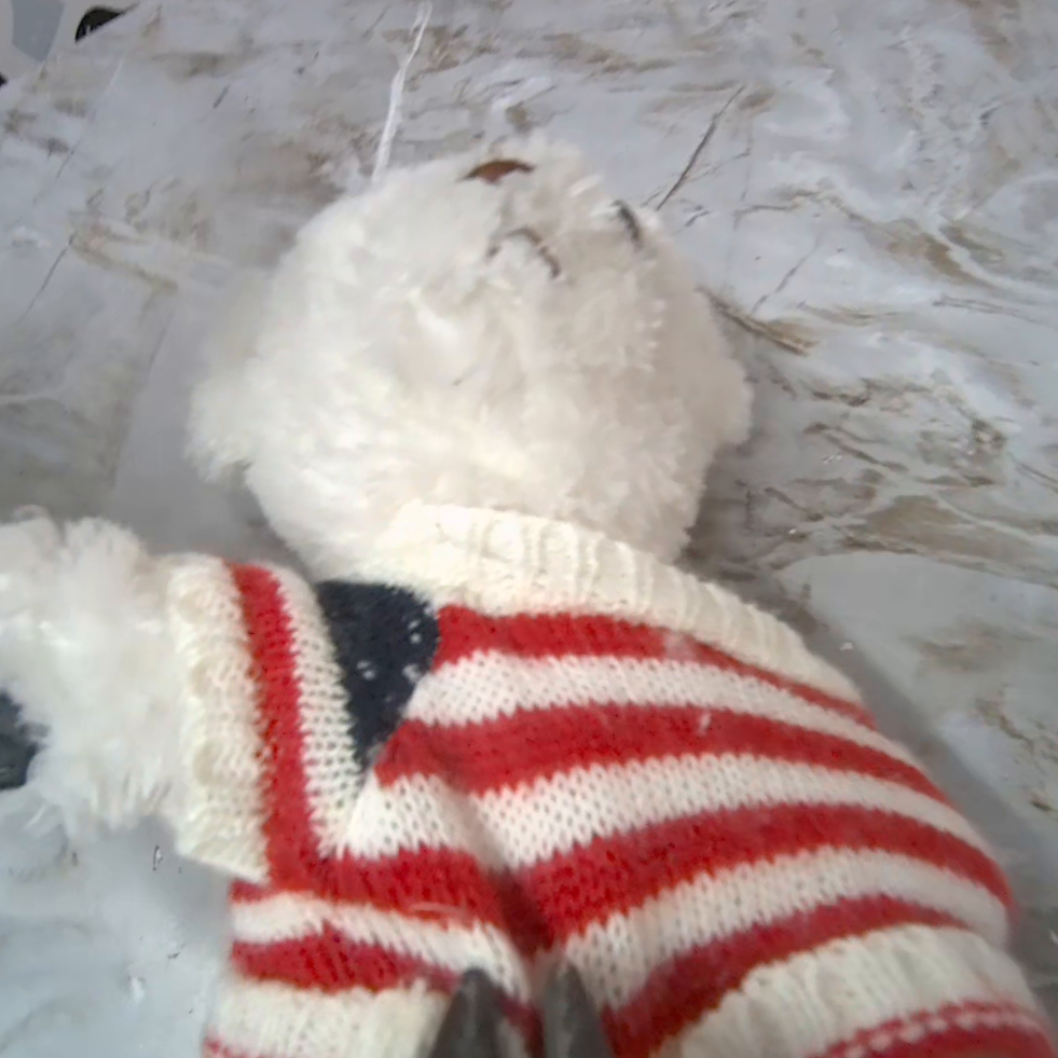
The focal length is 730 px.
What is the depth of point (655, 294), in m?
0.161
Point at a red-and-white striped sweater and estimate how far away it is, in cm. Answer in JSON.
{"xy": [532, 758], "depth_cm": 11.0}
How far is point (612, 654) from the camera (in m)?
0.124
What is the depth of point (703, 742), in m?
0.117
